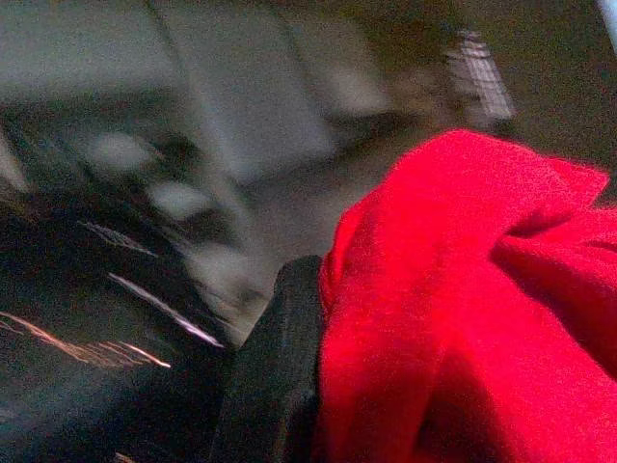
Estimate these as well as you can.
Need depth of the bunched red cloth at (463, 310) from the camera. [cm]
Answer:
I'd say 5.7 cm.
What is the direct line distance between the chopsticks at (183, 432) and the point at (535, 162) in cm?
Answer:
I don't see the chopsticks anywhere in the frame.
What's the range from the camera to the point at (272, 370) in cm?
Answer:
I'd say 6.1 cm.
What depth does the camera see the point at (445, 202) at in cm?
Answer:
The camera is 6.2 cm from the point at (445, 202).
